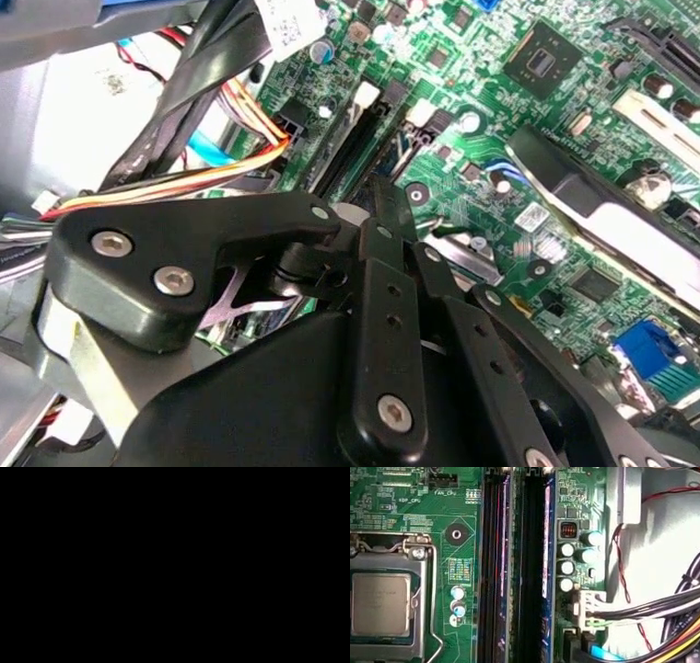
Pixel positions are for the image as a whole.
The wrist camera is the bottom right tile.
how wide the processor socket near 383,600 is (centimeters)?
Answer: I'd estimate 3.0 centimeters.
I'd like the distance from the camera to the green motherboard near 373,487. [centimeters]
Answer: Depth: 19.6 centimeters.
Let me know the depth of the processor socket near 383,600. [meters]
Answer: Its depth is about 0.190 meters.
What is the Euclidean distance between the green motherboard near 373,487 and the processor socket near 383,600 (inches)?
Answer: That's roughly 2.3 inches.
